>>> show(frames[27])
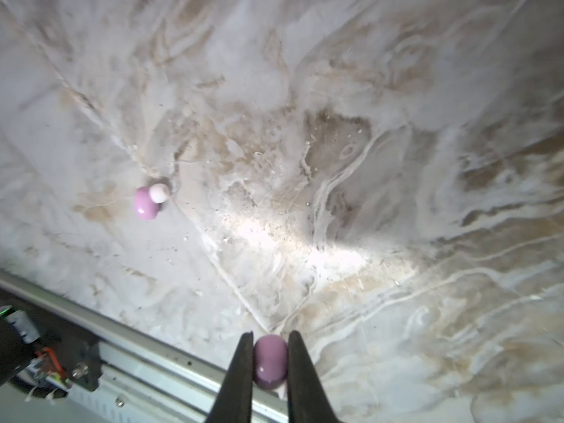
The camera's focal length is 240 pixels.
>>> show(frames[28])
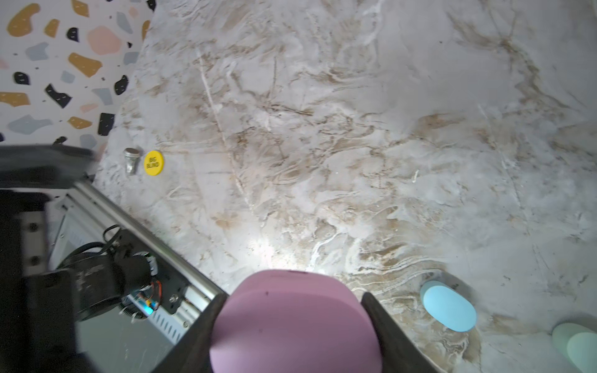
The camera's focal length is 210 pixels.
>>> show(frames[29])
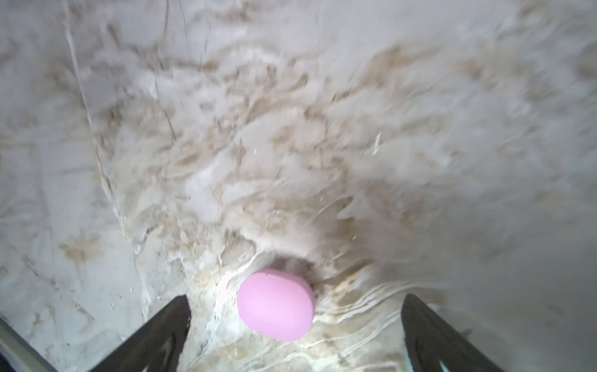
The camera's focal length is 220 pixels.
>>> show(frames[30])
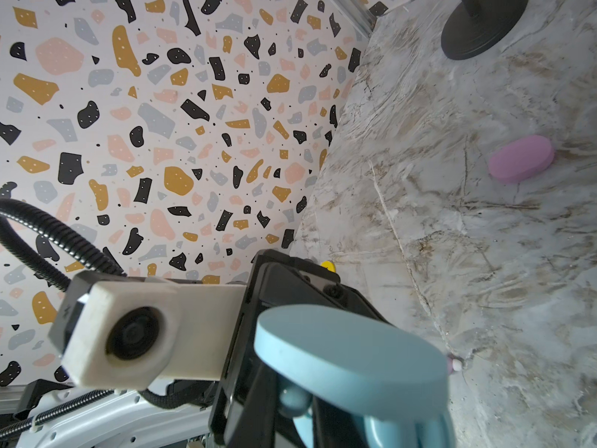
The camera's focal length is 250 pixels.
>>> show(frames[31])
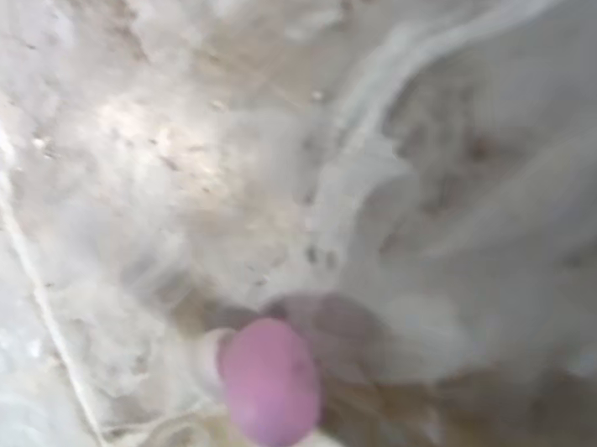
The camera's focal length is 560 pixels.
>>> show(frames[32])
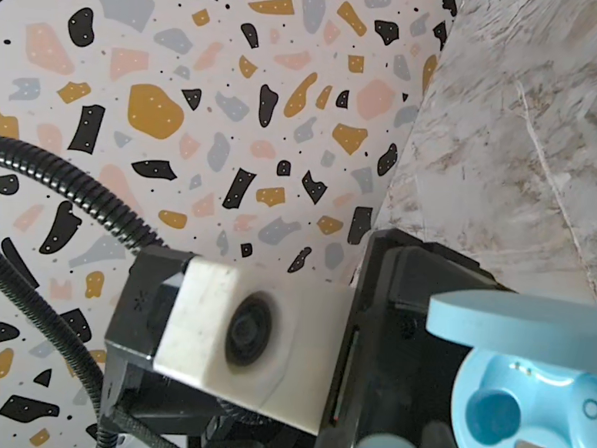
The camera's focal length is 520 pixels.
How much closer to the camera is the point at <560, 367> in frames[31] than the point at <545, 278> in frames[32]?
354 mm
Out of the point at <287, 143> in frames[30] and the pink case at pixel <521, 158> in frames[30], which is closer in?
The pink case at pixel <521, 158> in frames[30]
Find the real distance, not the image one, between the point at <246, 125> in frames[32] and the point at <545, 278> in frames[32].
403 mm
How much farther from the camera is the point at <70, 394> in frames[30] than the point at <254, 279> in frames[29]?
87 mm
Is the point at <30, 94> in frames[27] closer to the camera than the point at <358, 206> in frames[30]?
Yes
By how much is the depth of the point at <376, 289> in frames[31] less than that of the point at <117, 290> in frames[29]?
109 mm
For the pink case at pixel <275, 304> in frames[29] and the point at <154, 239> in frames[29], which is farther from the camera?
The point at <154, 239> in frames[29]
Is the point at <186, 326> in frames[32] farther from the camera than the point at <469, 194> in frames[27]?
Yes
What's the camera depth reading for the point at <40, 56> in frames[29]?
290 mm
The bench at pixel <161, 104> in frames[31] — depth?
105 mm
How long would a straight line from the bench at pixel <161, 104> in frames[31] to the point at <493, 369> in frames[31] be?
67 mm
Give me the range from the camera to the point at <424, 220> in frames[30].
397 mm
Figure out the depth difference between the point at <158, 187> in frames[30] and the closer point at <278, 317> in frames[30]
466 mm
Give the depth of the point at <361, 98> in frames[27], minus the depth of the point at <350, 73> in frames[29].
-83 mm
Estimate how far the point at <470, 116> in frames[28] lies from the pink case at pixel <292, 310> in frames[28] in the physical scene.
344 mm
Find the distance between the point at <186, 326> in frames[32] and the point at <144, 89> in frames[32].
527 mm
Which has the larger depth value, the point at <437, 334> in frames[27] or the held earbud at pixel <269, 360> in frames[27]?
The point at <437, 334> in frames[27]
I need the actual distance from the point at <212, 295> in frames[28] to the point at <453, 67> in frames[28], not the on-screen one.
517 mm
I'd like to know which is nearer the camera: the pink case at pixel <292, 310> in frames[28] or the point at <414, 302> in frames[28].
The pink case at pixel <292, 310> in frames[28]
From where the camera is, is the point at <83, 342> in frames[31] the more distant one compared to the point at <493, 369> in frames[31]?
Yes
